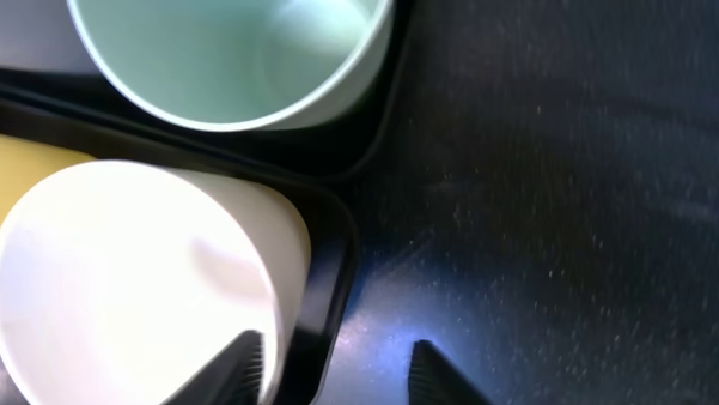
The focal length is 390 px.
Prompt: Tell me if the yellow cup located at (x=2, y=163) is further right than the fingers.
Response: nope

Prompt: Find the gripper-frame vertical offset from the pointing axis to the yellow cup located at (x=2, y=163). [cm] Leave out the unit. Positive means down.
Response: -2.7

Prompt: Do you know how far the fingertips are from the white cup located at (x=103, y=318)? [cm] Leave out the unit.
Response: 6.4

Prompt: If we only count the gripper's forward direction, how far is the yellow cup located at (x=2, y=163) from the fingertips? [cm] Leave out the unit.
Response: 6.3

